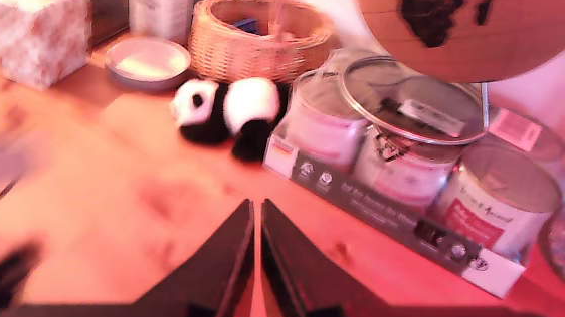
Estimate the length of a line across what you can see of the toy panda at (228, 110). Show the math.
True size ≈ 14.4 cm
Opposite edges: (176, 93), (276, 126)
Apparent size = √((276 - 176)² + (126 - 93)²) = 105 px
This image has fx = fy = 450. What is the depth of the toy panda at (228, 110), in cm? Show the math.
Depth = focal length · true size / apparent size = 450 · 14.4 / 105 = 61.7 cm
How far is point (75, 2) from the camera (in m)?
0.644
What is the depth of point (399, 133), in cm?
49.9
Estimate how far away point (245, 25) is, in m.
0.742
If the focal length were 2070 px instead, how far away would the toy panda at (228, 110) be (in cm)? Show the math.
Depth = focal length · true size / apparent size = 2070 · 14.4 / 105 = 283.9 cm
